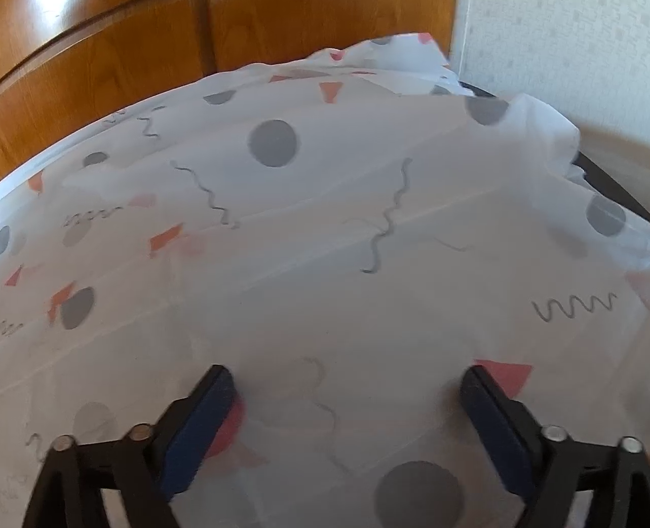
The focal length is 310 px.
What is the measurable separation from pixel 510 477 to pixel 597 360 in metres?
0.098

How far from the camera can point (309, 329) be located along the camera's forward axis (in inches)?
5.12

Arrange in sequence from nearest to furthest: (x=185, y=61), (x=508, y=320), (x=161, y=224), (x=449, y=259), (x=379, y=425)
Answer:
(x=379, y=425)
(x=508, y=320)
(x=449, y=259)
(x=161, y=224)
(x=185, y=61)

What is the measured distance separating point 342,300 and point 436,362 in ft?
0.163

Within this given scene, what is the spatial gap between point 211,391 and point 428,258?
11.7 centimetres

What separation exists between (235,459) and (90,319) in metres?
0.115

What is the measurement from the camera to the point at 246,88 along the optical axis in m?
0.250

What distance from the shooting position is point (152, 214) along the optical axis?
0.193 meters

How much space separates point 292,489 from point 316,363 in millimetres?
51

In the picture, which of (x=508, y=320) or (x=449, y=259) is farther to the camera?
(x=449, y=259)

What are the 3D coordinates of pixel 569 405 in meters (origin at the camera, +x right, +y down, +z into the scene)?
(0.106, 0.061, 0.095)

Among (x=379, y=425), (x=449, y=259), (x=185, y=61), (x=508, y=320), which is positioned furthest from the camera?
(x=185, y=61)

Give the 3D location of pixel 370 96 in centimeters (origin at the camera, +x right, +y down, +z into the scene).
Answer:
(4.1, -16.2, 26.7)

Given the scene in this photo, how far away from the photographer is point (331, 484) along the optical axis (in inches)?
3.48

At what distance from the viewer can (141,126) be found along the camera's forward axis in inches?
9.05

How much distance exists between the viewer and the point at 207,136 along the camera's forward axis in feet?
0.621

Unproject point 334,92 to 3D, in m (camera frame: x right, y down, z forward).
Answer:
(0.007, -0.164, 0.267)

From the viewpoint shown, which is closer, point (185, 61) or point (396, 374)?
point (396, 374)

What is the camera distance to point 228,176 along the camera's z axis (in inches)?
7.69

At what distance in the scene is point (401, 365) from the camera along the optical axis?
0.117 m

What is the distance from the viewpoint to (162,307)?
0.140 m

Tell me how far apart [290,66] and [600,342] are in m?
0.401

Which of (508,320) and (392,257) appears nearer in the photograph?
(508,320)
